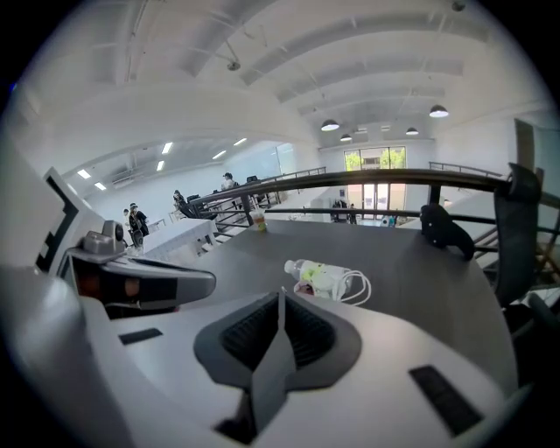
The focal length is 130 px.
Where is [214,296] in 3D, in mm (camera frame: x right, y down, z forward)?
(-217, 233, 379)

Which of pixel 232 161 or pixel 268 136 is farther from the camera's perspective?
pixel 232 161

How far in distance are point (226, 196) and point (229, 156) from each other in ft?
18.515

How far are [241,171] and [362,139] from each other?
5683mm

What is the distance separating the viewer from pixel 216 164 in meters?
5.667

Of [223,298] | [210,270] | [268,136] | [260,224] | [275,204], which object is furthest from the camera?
[275,204]

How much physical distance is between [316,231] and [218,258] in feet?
1.653

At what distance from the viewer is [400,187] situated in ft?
15.184

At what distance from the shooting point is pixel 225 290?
40.1cm

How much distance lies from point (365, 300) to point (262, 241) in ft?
1.721

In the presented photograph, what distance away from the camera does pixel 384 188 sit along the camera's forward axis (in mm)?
5225

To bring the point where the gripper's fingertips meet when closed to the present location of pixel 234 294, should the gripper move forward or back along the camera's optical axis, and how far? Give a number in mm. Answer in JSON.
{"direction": "forward", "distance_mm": 272}

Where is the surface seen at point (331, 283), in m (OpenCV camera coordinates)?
(0.118, 0.137, 0.285)

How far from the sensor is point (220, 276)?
1.532ft

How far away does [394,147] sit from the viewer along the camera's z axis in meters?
4.132

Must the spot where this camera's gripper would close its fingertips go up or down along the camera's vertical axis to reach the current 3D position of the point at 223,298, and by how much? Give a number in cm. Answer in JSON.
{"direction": "down", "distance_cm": 17.8}

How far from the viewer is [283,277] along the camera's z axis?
41.2 cm

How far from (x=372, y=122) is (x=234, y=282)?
6840mm

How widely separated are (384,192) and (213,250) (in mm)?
7250

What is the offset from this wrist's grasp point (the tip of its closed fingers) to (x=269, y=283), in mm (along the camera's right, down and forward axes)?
(-28, 131, 295)

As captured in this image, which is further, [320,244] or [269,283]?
[320,244]

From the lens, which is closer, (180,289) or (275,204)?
(180,289)

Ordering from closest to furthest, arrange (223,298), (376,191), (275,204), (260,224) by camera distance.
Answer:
(223,298)
(260,224)
(275,204)
(376,191)

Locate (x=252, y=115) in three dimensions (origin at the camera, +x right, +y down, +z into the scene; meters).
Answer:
(-0.719, -2.786, 2.752)

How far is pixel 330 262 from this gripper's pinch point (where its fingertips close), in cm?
37.7

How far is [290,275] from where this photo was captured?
1.366ft

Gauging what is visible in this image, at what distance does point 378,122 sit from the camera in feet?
12.401
